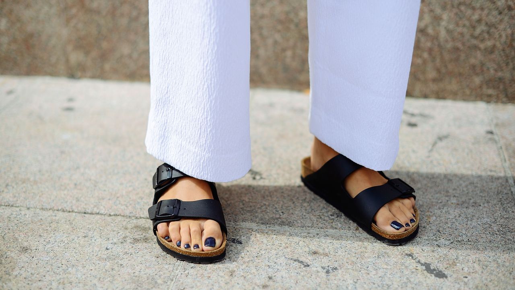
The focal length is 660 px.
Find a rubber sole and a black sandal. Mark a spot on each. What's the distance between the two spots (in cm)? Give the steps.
Rubber sole: at (360, 224), depth ≈ 96.9 cm
Black sandal: at (360, 201), depth ≈ 95.9 cm
Offset in the image plane ≈ 3.4 cm
Depth offset = 96.9 − 95.9 = 1.0 cm
Straight-line distance = √(offset in the image plane² + depth offset²) = √(3.4² + 1.0²) = 3.5 cm
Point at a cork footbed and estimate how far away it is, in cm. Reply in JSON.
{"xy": [373, 226], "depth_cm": 94.1}
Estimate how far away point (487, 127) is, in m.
1.291
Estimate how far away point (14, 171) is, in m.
1.109
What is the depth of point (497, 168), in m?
1.132
